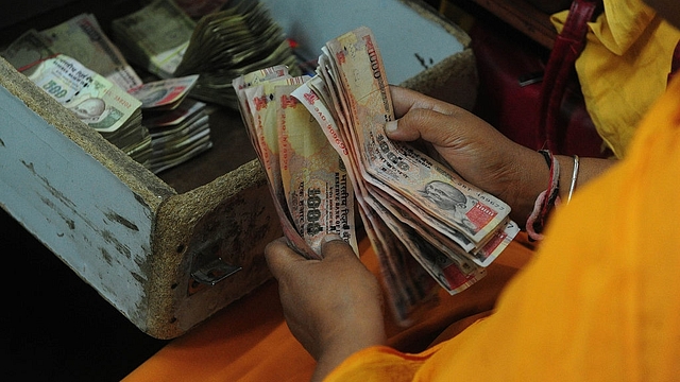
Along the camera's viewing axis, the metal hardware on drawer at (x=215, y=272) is 768 mm out.
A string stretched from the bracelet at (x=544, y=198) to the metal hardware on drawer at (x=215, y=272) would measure 230 mm.
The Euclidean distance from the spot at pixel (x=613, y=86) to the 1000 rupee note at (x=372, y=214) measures 263 mm.
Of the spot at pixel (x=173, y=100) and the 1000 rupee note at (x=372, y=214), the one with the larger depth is the spot at pixel (x=173, y=100).
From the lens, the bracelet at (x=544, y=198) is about 748 mm away.
